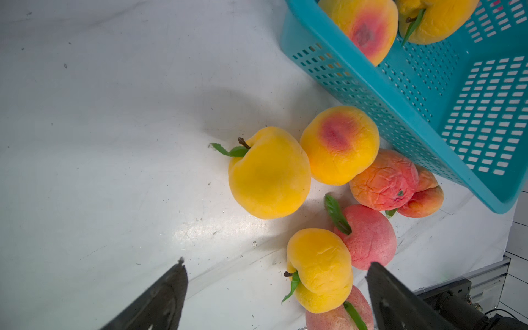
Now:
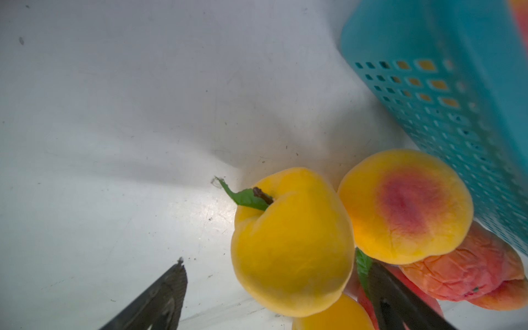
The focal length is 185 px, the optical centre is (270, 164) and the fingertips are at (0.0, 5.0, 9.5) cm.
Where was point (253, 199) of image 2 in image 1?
[238, 148]
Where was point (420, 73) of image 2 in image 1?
[320, 51]
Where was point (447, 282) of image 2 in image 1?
[381, 191]
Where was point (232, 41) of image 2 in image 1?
[208, 51]
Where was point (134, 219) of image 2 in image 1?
[150, 189]
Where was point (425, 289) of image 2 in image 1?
[372, 205]
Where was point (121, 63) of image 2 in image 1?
[132, 74]
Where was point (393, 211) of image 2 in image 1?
[329, 140]
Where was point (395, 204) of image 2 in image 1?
[329, 136]
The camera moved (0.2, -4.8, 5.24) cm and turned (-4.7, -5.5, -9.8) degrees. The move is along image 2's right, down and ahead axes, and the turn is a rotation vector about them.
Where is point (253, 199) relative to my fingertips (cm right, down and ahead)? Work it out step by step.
In image 1: (238, 148)
Lens distortion: small
With the camera's turn undone = (238, 148) rotated by (4.7, 5.5, 9.8) degrees = (260, 129)
Disparity in y = 129 − 199 = -70 px
Pixels from centre = 129 − 164 = -35 px
Depth = (focal length × move down − pixels from centre × move ahead) ÷ disparity = (185 × (-4.8) − (-35) × 5.24) ÷ (-70) = (-888 − (-183.4)) ÷ (-70) = -704.6 ÷ (-70) = 10.1 cm
Right of the camera = (x − centre x) × depth ÷ focal length = (253 − 270) × 10.1 ÷ 185 = -0.9 cm
Down from the camera = (y − centre y) × depth ÷ focal length = (199 − 164) × 10.1 ÷ 185 = 1.9 cm
From the fingertips = (right, down, depth) − fingertips = (-0.9, 1.9, 10.1) − (0.0, 5.0, 9.5) = (-0.9, -3.1, 0.6) cm
Between the fingers? no
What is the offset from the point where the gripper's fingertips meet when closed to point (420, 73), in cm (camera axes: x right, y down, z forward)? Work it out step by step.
In image 1: (320, 51)
Lens distortion: small
With the camera's turn undone = (320, 51) rotated by (4.7, 5.5, 9.8) degrees = (365, 37)
Disparity in x = 365 − 420 = -55 px
Pixels from centre = 365 − 270 = 95 px
Depth = (focal length × move right − pixels from centre × move ahead) ÷ disparity = (185 × 0.2 − 95 × 5.24) ÷ (-55) = (37 − 497.8) ÷ (-55) = -460.8 ÷ (-55) = 8.4 cm
Right of the camera ≈ 6.8 cm
Down from the camera ≈ -3.9 cm
From the fingertips = (right, down, depth) − fingertips = (6.8, -3.9, 8.4) − (0.0, 5.0, 9.5) = (6.8, -8.9, -1.1) cm
Between the fingers? no
